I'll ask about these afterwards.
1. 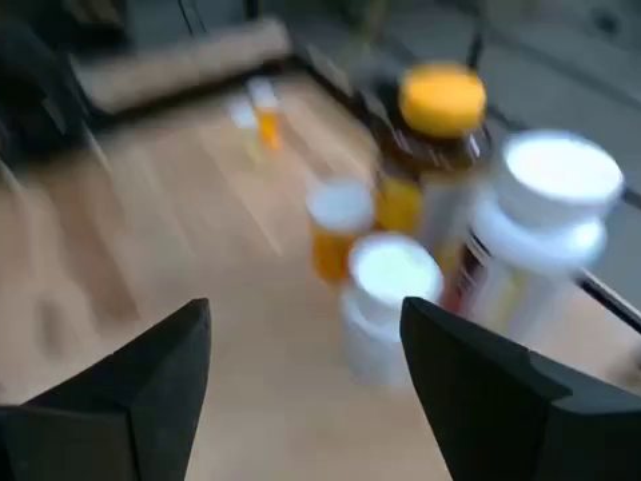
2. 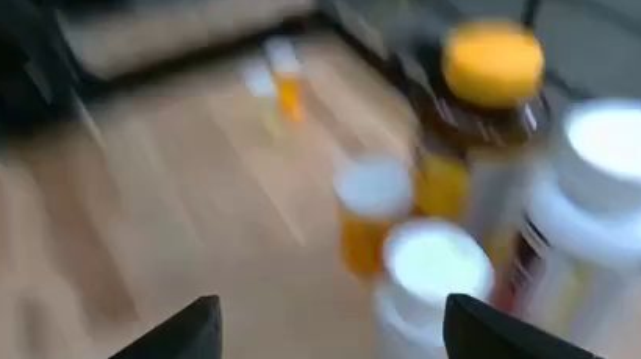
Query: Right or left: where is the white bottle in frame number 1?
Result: Right.
